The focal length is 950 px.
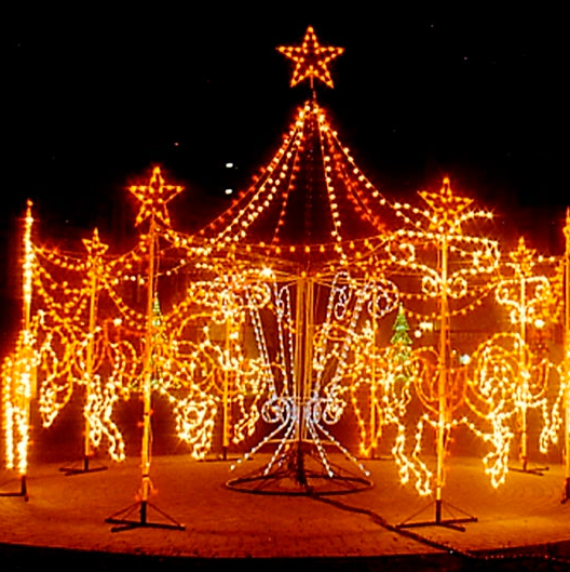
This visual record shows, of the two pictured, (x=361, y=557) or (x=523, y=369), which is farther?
(x=523, y=369)

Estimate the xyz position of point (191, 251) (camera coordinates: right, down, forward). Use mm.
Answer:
(-1140, -422, 11579)

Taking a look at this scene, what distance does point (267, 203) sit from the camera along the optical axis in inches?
468

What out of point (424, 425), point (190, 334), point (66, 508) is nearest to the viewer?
point (66, 508)

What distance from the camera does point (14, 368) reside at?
11.8 meters

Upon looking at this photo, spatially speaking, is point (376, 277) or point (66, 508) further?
point (376, 277)

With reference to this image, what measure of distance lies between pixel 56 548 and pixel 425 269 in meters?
5.54

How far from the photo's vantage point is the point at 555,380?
46949 millimetres

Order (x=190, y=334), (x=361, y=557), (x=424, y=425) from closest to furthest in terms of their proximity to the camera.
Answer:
(x=361, y=557) → (x=424, y=425) → (x=190, y=334)

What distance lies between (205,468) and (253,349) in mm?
13755

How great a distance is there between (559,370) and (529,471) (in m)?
2.19

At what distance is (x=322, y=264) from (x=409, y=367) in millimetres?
1788

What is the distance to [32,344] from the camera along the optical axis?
12.2 metres

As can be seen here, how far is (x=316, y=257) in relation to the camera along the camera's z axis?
478 inches

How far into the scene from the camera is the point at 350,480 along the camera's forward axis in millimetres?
12566

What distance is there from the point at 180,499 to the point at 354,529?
2.62 meters

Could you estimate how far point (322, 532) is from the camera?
9424 millimetres

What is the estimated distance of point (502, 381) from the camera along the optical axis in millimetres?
12826

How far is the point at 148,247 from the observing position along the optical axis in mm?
10356

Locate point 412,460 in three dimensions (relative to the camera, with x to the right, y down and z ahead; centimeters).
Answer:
(213, 290, 1573)

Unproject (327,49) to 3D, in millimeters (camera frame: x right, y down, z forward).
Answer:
(534, -2962, 11895)

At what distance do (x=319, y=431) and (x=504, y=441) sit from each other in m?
10.6

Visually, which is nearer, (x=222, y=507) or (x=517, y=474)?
(x=222, y=507)
